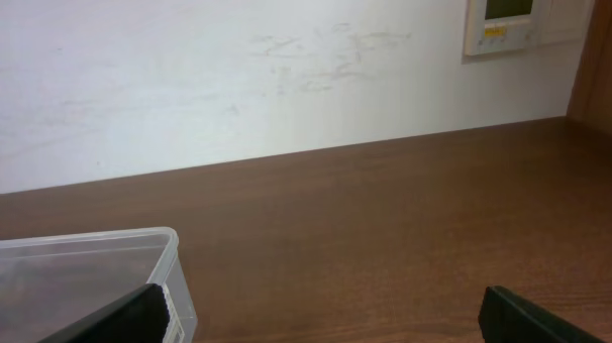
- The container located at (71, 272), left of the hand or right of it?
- In this image, the container sits on the gripper's left.
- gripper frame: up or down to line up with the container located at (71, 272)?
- For pointing at the container located at (71, 272), the required vertical shift in the gripper frame is down.
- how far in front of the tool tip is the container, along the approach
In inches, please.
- Along the gripper's pointing direction, the container lies ahead of the fingertips by 6 inches.
